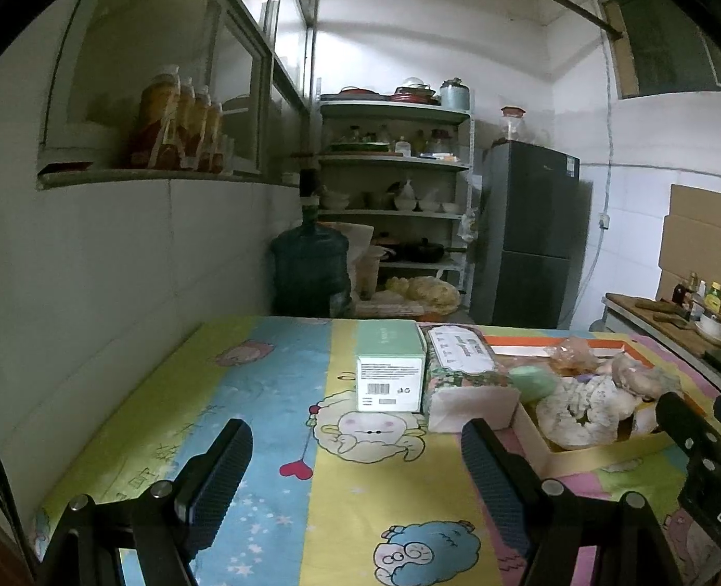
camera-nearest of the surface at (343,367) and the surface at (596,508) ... the surface at (596,508)
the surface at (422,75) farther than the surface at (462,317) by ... 0.65 m
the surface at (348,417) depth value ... 0.30 m
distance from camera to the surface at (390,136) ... 2.14 m
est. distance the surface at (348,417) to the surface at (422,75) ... 2.56 m
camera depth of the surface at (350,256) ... 1.44 m
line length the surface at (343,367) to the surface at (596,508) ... 0.35 m
